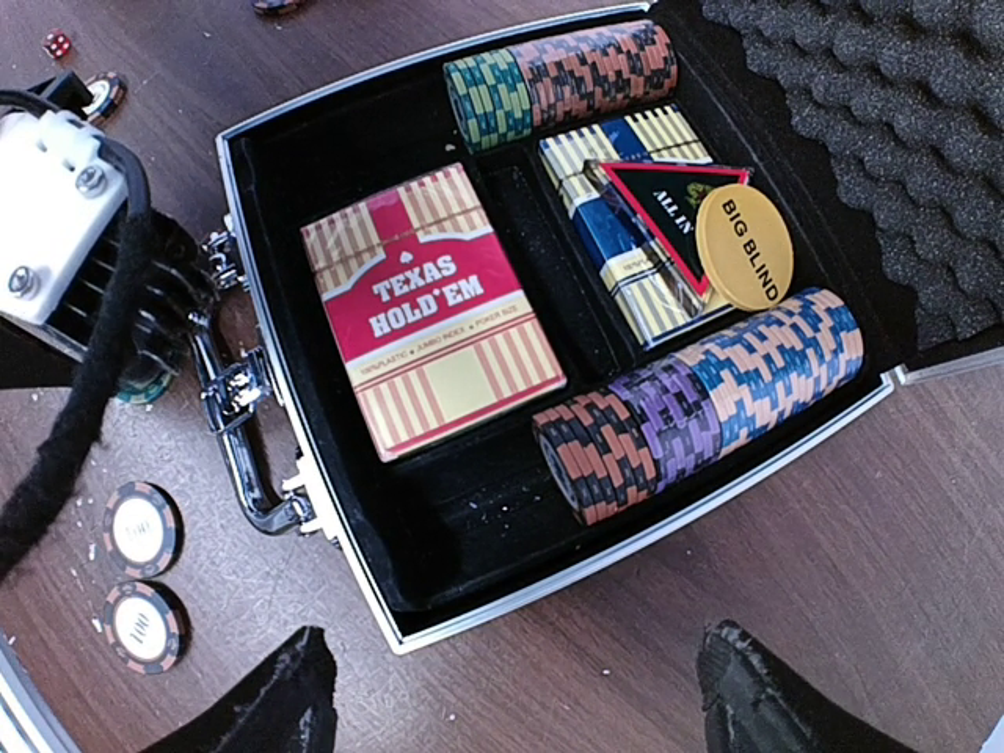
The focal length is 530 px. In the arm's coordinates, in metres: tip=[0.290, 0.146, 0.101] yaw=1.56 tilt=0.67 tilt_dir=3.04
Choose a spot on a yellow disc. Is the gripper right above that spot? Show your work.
Yellow disc: at (744, 242)
Going straight down, the gripper lands at: (504, 603)
Gap right in the picture ≈ 0.088 m
Gap up in the picture ≈ 0.117 m
Picture right, in the arm's axes = (cos(yaw), sin(yaw)) = (cos(1.56), sin(1.56)) = (0.011, 1.000)
Picture up, in the arm's axes = (-sin(yaw), cos(yaw)) = (-1.000, 0.011)
Move = gap right × picture right + gap up × picture up = 0.088 × (0.011, 1.000) + 0.117 × (-1.000, 0.011) = (-0.116, 0.089) m
Target = tip + move = (0.290, 0.146) + (-0.116, 0.089) = (0.174, 0.235) m
Distance to move = √((-0.116)² + 0.089²) = 0.146 m
Lined up (within 0.02 m)? 0.146 ≥ 0.02, so no
